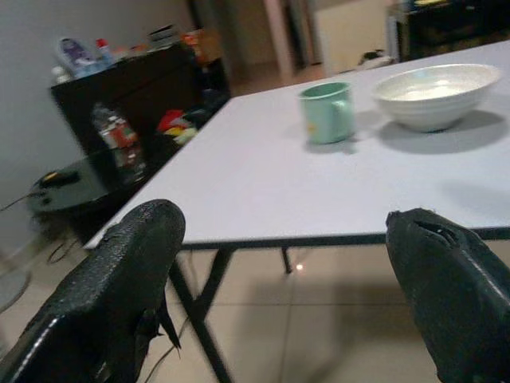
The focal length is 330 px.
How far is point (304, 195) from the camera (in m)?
0.416
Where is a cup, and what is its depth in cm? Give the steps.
Pixel: (327, 104)
Endpoints: (305, 115), (351, 110)
Apparent span = √((351 − 305)² + (115 − 110)²) = 46 px
Real span ≈ 7.3 cm
Distance from the camera = focal length × real span ÷ apparent span = 330 × 7.3 ÷ 46 = 52.4 cm
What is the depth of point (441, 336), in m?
0.073
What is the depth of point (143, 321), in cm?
7.2
